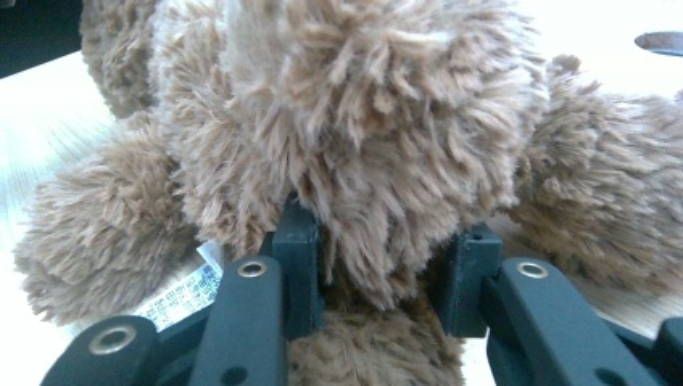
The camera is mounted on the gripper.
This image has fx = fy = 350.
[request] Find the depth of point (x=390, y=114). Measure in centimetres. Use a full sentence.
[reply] Point (x=390, y=114) has a depth from the camera of 6.5 cm.
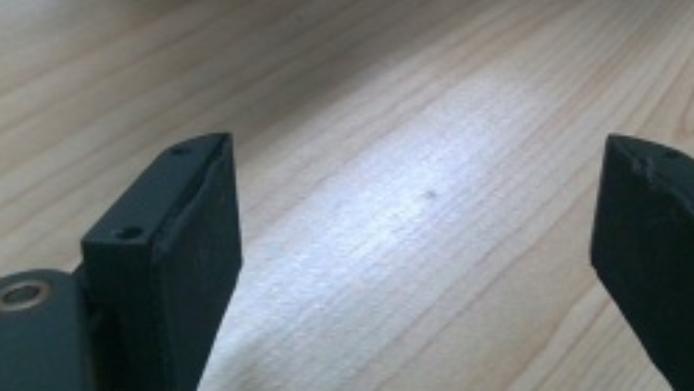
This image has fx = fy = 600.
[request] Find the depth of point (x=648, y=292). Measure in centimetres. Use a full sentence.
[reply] Point (x=648, y=292) has a depth from the camera of 8.6 cm.
